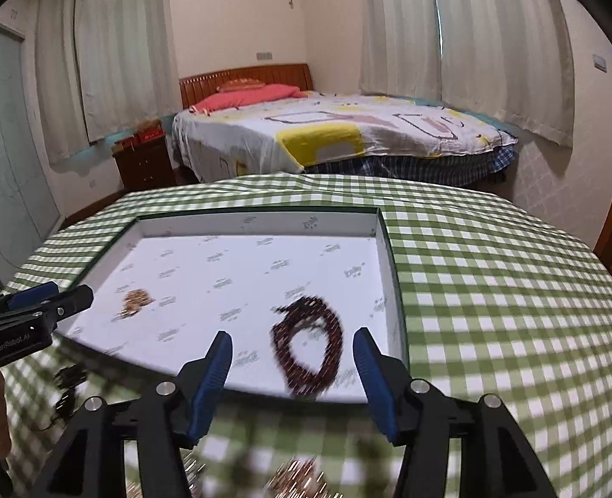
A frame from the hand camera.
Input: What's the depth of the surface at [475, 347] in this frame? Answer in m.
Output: 0.169 m
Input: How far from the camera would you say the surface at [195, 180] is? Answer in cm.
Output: 200.2 cm
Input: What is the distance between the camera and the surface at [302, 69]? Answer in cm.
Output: 239.5 cm
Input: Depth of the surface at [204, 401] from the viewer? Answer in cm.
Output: 6.9 cm
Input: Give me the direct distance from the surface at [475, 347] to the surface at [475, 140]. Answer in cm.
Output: 110.0 cm
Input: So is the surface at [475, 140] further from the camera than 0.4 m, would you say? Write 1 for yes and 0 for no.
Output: 1
